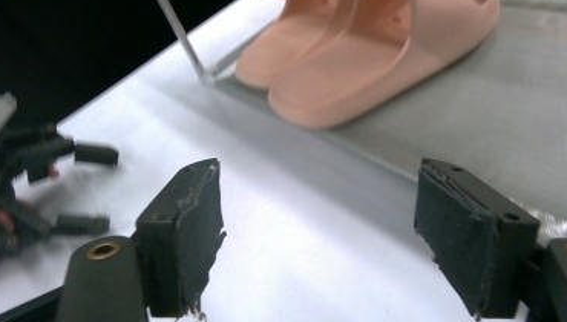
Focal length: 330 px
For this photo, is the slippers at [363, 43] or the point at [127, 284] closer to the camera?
The point at [127, 284].
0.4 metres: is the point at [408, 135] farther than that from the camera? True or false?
False.
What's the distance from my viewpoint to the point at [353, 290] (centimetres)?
Approx. 20.9 centimetres.
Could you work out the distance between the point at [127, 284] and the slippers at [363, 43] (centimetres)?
Approx. 31.4 centimetres.
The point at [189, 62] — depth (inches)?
Approx. 18.3 inches.
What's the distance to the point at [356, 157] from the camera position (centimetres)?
Approx. 27.4 centimetres.
